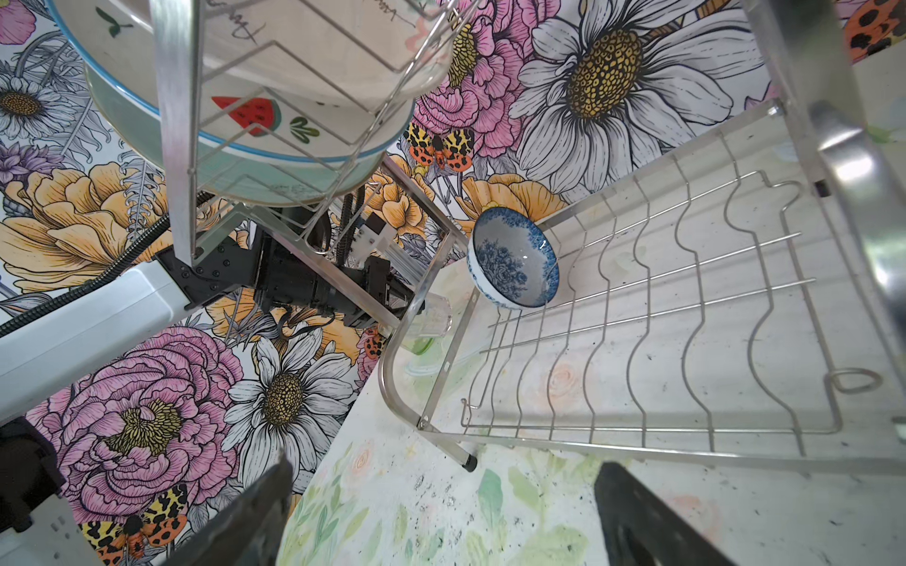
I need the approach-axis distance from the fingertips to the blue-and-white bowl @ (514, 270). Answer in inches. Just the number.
12.1
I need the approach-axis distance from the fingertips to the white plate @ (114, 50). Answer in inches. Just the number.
5.7
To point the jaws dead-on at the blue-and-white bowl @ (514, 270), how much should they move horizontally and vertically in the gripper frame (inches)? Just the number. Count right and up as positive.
(3.6, -2.4)
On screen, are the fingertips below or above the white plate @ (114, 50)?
below
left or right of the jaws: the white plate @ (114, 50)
left
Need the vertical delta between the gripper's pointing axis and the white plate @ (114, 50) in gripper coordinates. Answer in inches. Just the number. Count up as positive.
4.8
